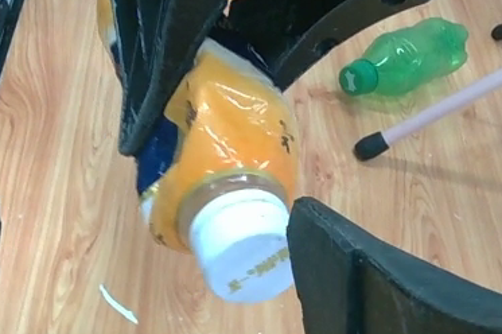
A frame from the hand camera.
- Vertical direction only, in the image: which way is the bottle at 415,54 from the white cap at 240,222, up or down?
[a] down [b] up
- b
- Which way across the photo must the white cap at 240,222 be dragged so that it reaches the bottle? Select right or left.
[a] left [b] right
- b
- If the robot picked up the bottle and carried it to the white cap at 240,222, would that object end up farther from the camera or closer to it than where it started?
[a] farther [b] closer
- b
- Compared with 8 cm, is the bottle wider?
[a] No [b] Yes
- a
